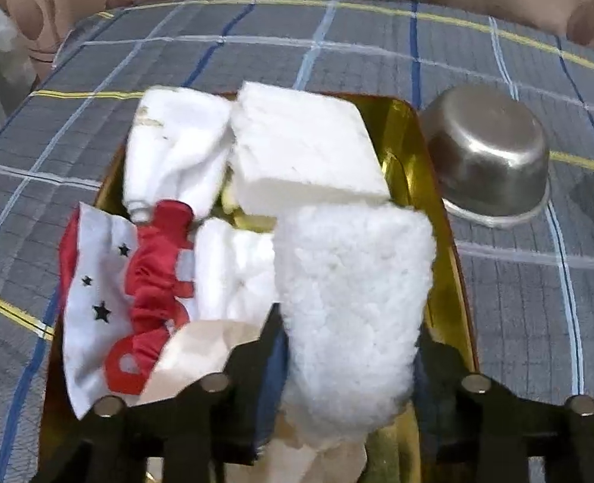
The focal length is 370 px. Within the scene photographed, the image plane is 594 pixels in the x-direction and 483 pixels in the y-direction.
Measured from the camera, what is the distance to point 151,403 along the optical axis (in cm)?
8.1

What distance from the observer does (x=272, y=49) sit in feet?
1.08

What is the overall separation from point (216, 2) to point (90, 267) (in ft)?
1.40

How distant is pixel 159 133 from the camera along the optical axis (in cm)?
19.1

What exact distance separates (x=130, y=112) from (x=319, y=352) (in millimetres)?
280

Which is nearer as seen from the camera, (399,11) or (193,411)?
(193,411)

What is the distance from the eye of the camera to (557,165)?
9.64 inches

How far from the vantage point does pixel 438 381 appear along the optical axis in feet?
0.27

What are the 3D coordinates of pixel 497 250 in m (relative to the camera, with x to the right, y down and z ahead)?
(0.125, 0.007, 0.205)

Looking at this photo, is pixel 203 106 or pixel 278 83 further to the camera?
pixel 278 83

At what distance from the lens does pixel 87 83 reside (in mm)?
320

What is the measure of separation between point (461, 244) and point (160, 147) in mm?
187

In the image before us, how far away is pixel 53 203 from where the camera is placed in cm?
23.3

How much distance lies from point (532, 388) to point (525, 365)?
14 mm

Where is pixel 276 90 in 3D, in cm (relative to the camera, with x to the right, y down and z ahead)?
(-1.2, -7.9, 18.2)

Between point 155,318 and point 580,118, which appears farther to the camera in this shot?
point 580,118

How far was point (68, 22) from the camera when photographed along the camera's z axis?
1.329 feet

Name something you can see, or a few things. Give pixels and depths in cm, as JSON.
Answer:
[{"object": "gold tray", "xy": [446, 281], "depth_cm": 15.1}, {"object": "steel bowl", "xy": [487, 155], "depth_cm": 20.2}]
